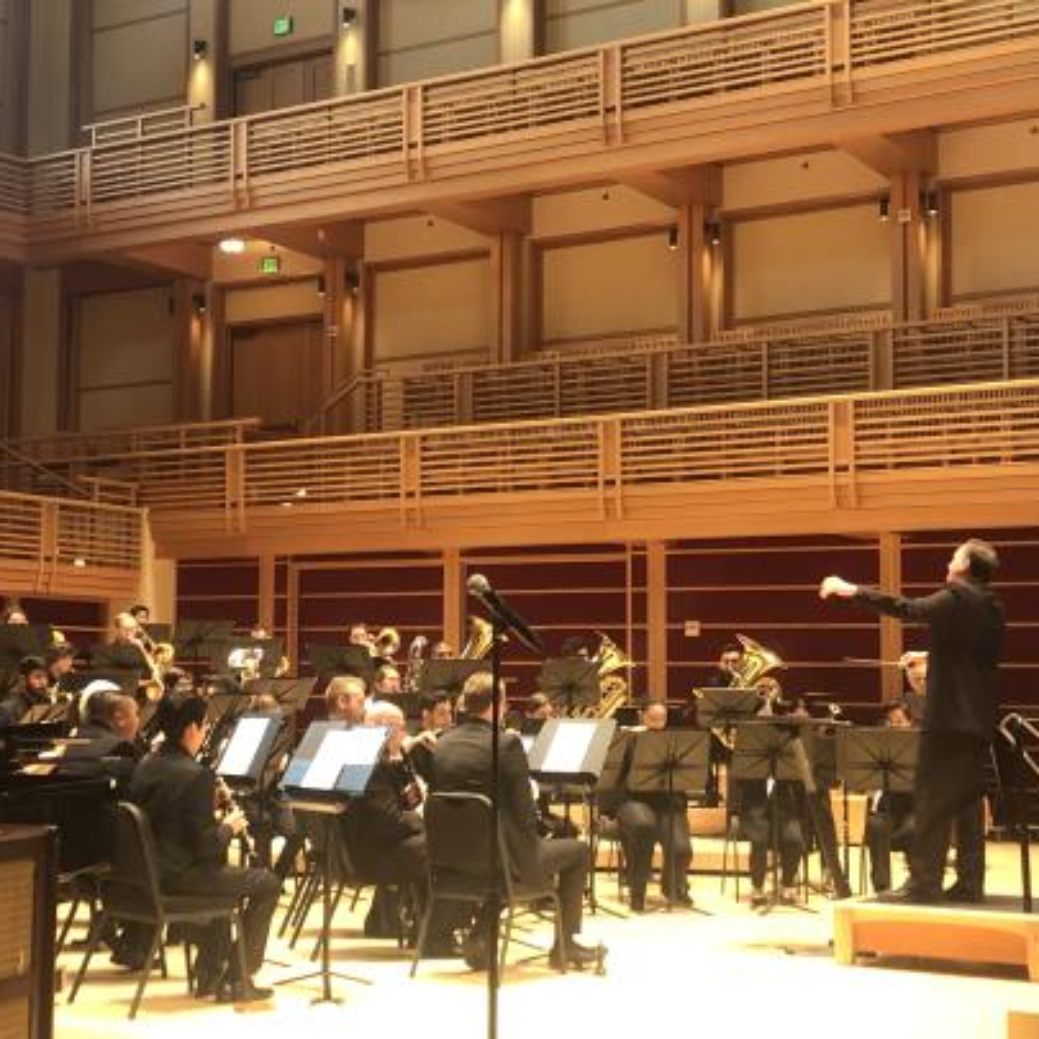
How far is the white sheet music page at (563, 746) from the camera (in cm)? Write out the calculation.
Edges: (543, 728), (597, 728)
Real size ≈ 26.9 cm
Size in the image = 597 − 543 = 54 px
Focal length ≈ 1730 px
Distance = focal length × real size ÷ size in the image = 1730 × 26.9 ÷ 54 = 861.8 cm
